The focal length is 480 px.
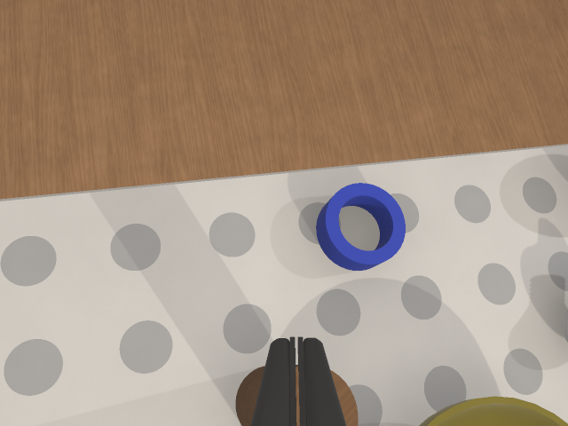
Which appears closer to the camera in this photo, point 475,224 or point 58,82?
point 475,224

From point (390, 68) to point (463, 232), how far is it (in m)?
1.05

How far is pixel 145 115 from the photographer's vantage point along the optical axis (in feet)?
3.54

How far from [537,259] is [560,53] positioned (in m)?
1.37

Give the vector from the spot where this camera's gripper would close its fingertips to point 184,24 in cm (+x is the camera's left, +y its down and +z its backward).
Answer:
(24.5, -49.0, -105.3)

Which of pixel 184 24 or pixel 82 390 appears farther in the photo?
pixel 184 24

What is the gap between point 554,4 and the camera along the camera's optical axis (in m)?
1.47

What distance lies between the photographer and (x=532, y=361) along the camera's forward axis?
0.28 m

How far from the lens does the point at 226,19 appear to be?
1.20m

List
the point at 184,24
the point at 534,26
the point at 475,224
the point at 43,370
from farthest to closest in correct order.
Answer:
the point at 534,26
the point at 184,24
the point at 475,224
the point at 43,370

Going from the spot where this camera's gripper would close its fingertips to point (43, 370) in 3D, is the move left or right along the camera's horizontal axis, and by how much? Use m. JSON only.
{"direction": "left", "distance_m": 0.118}

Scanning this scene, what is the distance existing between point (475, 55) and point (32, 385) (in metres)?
1.39

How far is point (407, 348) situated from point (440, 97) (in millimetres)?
1123

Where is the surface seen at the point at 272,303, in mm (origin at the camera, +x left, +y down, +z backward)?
(6, 49, -262)

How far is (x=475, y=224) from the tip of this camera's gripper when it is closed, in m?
0.22

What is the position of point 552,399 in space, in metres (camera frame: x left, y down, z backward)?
(-0.156, 0.108, -0.280)

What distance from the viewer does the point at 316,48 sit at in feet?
4.05

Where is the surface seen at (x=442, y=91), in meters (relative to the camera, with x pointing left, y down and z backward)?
(-0.419, -0.320, -1.277)

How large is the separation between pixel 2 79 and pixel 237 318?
40.56 inches

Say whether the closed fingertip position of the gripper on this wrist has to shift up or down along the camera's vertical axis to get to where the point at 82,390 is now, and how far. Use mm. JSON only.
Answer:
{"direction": "down", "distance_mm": 53}

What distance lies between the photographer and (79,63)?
1.08 metres

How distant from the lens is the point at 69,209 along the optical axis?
0.25 m

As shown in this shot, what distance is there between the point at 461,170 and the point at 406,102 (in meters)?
0.98

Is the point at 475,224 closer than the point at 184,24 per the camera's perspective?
Yes

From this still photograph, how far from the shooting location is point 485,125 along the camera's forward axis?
127.4 cm

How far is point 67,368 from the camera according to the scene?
9.13 inches

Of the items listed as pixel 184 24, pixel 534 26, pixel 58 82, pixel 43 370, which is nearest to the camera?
pixel 43 370
